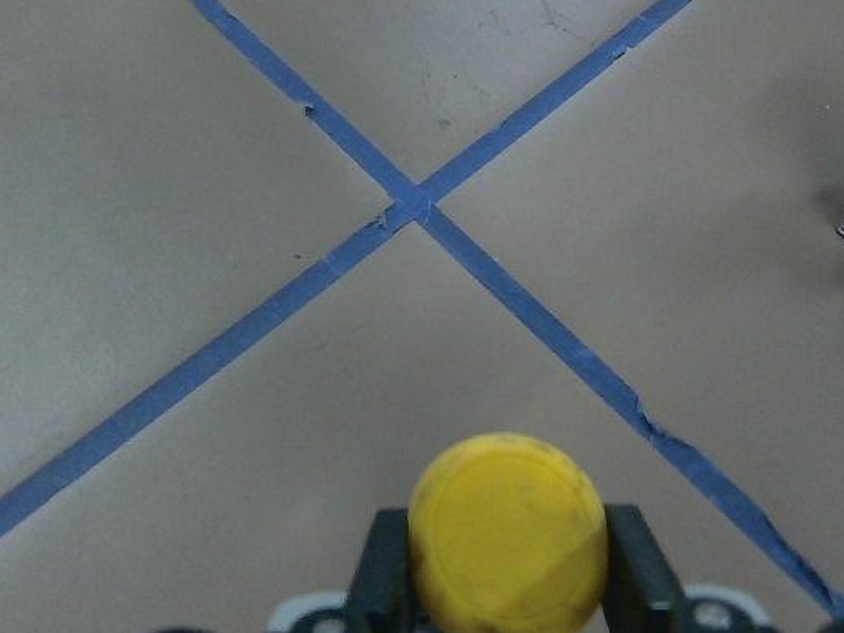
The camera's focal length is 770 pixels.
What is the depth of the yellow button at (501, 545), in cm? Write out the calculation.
Actual size ≈ 3.5 cm
Endpoints: (411, 545), (605, 545)
Size in the image = 605 − 411 = 194 px
Distance from the camera = focal length × actual size ÷ size in the image = 770 × 3.5 ÷ 194 = 13.9 cm
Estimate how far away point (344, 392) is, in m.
0.252
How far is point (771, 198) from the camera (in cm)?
29.2
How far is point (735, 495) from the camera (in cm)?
24.3
